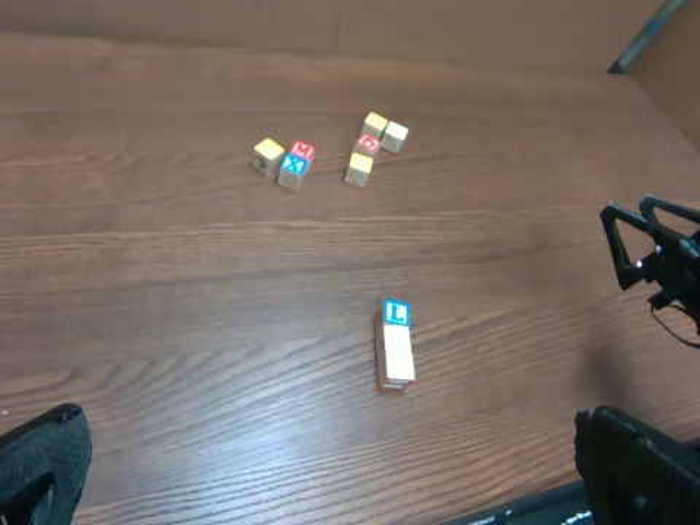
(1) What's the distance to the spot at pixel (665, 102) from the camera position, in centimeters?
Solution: 104.9 centimeters
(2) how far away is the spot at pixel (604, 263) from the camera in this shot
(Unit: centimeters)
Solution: 72.2 centimeters
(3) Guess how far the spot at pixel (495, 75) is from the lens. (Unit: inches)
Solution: 37.3 inches
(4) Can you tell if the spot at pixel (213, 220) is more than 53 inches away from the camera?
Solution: no
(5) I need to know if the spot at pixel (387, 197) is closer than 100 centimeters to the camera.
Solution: yes
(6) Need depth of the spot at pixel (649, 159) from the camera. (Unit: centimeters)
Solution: 92.7 centimeters
